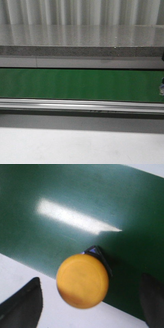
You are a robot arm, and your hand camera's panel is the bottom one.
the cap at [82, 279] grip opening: 35 millimeters
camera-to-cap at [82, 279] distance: 107 millimeters
